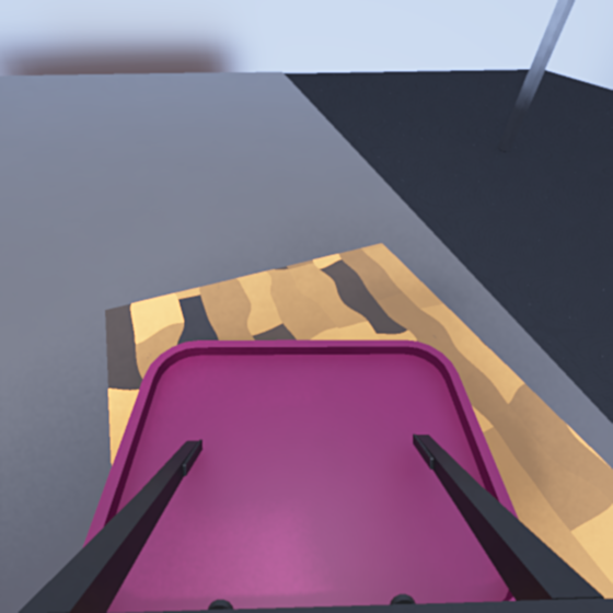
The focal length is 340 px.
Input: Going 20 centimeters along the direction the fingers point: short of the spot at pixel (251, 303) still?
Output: no
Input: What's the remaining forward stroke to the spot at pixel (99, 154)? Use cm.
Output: 25.8
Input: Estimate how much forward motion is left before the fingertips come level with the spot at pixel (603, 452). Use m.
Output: 0.009
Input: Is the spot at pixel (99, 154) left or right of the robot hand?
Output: left
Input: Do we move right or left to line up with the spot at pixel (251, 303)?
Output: left
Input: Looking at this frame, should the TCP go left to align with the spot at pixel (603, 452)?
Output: no
